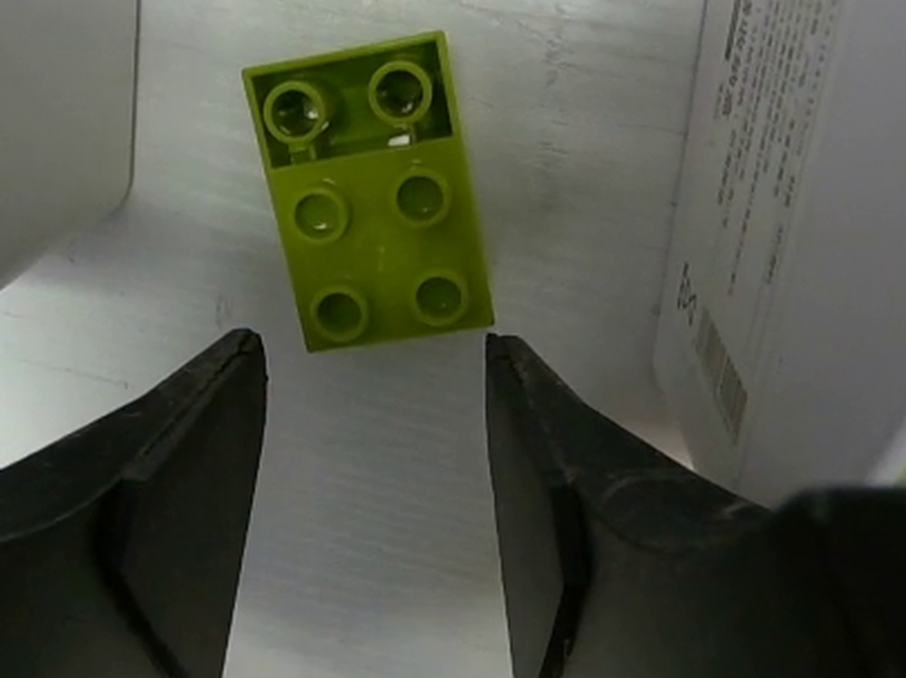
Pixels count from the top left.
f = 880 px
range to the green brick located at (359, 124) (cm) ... 14
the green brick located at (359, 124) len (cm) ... 5
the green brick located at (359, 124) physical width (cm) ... 3
